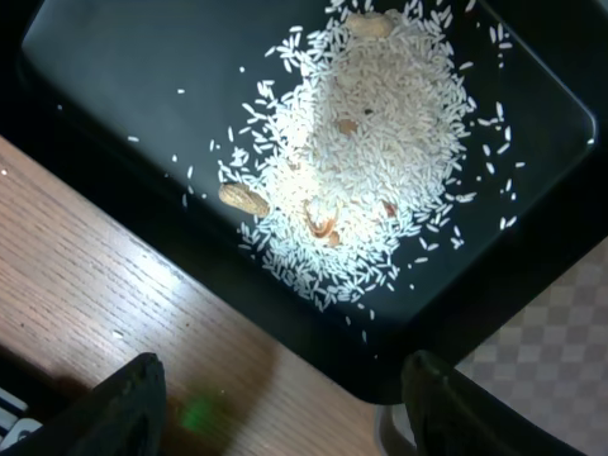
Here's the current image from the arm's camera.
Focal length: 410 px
Operator: how to center the jaws on the black tray @ (101, 115)? left or right, up or down, how much
Robot: left: 9.0 cm; up: 3.2 cm
Operator: how far till the fingertips are even with the black tray @ (101, 115)
Robot: 14.0 cm
